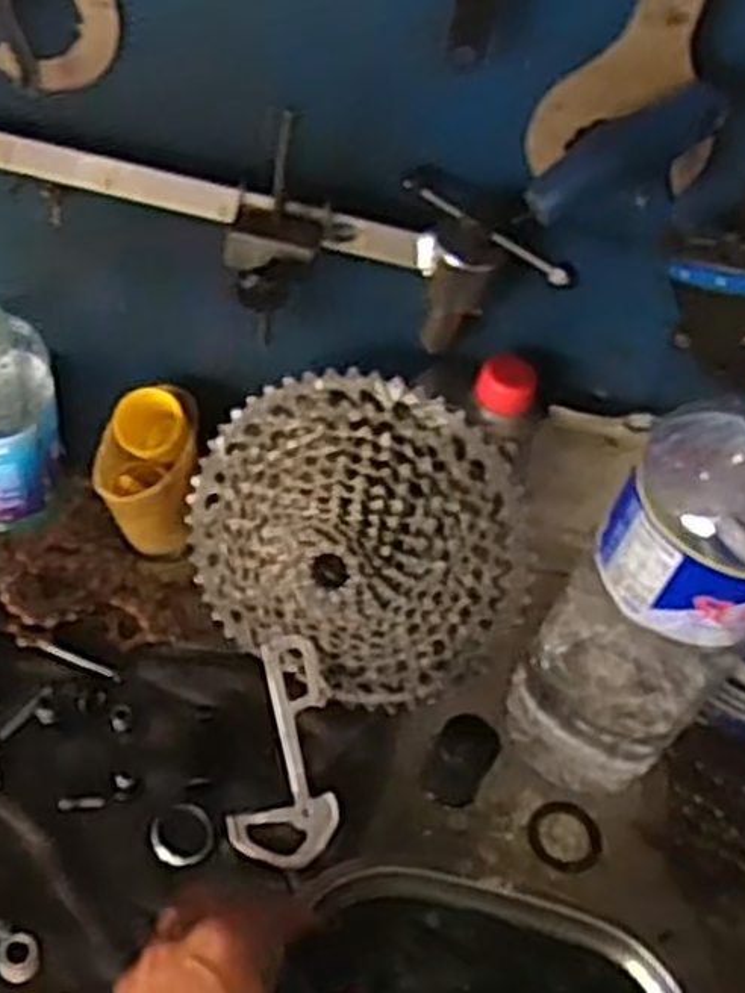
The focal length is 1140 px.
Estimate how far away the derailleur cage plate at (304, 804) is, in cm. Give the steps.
Endpoints: (309, 641), (261, 863)
True size ≈ 12.8 cm
Size in the image = √((309 - 261)² + (863 - 641)²) = 227 px
Depth = focal length · true size / size in the image = 1140 · 12.8 / 227 = 64.3 cm
